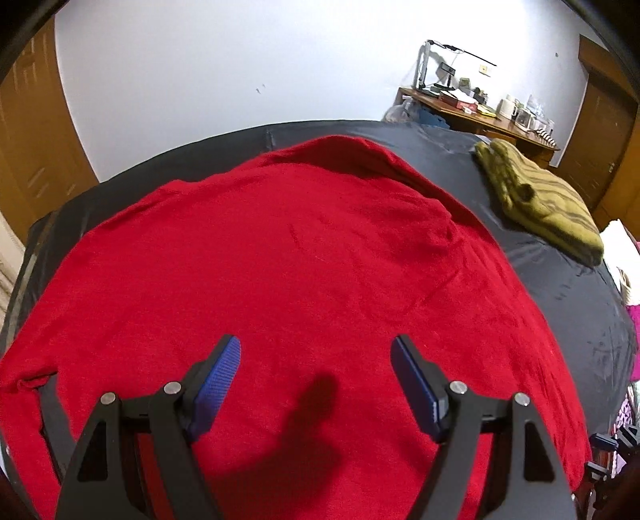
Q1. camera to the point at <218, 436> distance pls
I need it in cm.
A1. 13.2

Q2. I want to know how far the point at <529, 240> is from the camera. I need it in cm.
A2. 28.2

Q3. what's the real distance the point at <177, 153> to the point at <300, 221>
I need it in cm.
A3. 31.8

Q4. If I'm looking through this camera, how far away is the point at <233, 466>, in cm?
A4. 11.9

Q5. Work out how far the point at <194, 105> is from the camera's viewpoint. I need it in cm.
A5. 104.5

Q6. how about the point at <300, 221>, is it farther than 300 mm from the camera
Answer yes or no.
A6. No.

